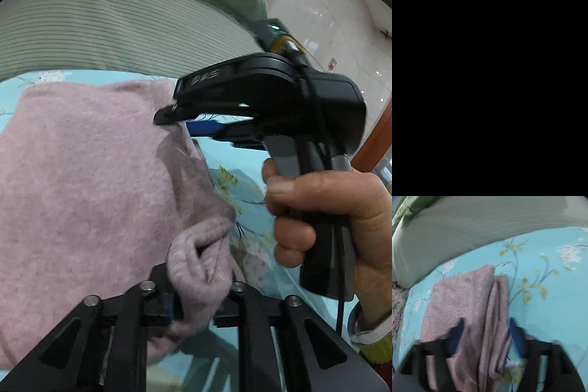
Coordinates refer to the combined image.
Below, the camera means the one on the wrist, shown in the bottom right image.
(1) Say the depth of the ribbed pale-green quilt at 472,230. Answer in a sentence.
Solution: The range from the camera to the ribbed pale-green quilt at 472,230 is 31.0 centimeters.
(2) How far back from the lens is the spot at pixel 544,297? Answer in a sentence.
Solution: From the lens, the spot at pixel 544,297 is about 15.6 centimeters away.
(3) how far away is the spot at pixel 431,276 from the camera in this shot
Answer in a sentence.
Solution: From the look of it, the spot at pixel 431,276 is 41.1 centimeters from the camera.
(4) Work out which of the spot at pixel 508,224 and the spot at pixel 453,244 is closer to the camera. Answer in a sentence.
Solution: The spot at pixel 508,224 and the spot at pixel 453,244 differ in depth, and the closer of them is the spot at pixel 508,224.
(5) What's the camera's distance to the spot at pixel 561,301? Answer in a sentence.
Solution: The z-distance from the camera to the spot at pixel 561,301 is 13.2 centimeters.
